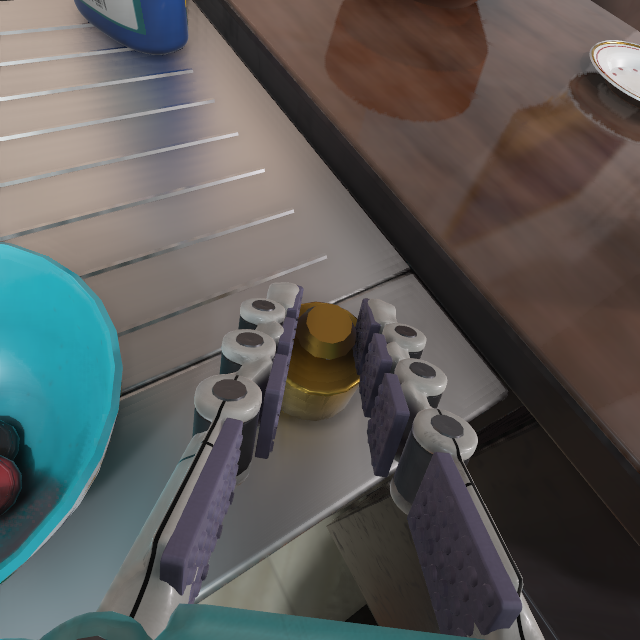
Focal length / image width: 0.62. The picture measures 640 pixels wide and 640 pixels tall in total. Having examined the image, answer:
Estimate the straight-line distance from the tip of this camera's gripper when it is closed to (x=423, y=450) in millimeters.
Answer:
65

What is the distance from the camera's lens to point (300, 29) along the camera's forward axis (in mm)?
326

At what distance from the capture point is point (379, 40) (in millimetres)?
337

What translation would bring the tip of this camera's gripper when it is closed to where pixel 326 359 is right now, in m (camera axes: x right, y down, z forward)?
(0.000, 0.009, 0.018)

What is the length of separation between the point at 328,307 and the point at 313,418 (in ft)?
0.185

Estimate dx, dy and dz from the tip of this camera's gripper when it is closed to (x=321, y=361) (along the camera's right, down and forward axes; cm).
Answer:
(-0.2, 1.0, 1.7)

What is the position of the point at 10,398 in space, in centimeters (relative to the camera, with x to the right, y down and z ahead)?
(-12.9, 3.3, 17.0)

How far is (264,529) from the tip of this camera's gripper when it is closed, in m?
0.083

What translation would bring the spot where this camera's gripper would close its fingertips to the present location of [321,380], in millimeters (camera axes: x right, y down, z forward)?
(-2, 17, 13)

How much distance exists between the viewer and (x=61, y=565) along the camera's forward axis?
5.82 inches

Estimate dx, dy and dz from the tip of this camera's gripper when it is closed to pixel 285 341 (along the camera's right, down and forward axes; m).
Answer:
(-0.013, -0.001, -0.031)

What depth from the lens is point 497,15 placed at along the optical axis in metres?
0.402

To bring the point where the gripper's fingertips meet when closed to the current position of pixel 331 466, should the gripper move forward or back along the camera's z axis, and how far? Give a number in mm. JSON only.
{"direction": "forward", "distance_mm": 31}

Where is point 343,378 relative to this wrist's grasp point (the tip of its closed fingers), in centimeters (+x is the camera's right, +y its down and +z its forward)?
(0.6, 1.7, 1.5)

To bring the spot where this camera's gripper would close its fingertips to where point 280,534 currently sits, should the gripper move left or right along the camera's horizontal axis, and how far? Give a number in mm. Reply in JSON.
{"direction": "left", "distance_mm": 19}

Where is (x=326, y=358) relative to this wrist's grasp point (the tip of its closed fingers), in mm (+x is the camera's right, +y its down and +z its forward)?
(-1, 8, 5)

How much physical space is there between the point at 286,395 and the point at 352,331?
41mm

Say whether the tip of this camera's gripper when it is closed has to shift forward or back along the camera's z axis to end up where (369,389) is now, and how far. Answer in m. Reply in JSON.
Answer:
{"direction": "back", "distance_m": 0.021}

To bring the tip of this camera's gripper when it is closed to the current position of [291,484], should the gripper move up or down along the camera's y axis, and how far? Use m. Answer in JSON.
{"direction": "down", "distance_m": 0.063}

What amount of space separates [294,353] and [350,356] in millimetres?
23
